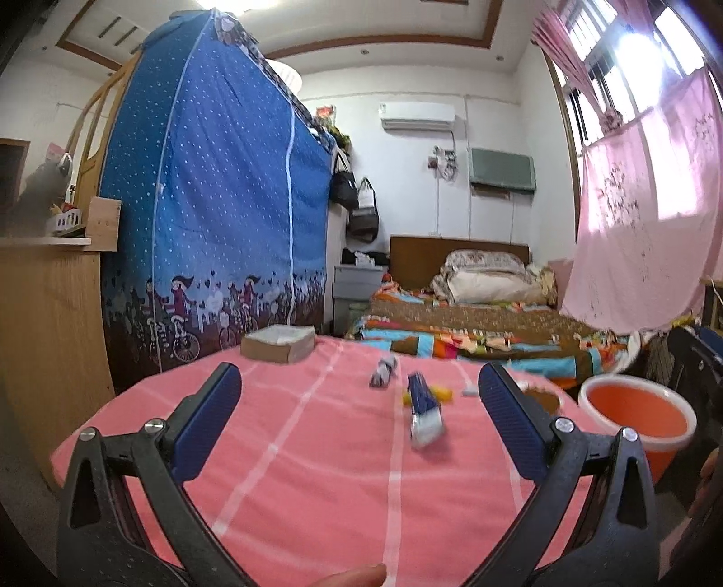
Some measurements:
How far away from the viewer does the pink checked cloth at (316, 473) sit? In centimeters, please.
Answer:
18.4
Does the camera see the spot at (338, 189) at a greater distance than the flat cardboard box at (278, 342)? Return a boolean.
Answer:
True
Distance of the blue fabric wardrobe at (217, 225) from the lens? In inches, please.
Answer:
32.3
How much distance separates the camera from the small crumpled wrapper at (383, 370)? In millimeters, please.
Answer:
357
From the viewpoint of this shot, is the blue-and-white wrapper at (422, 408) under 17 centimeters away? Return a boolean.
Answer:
False
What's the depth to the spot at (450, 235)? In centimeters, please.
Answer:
260.9
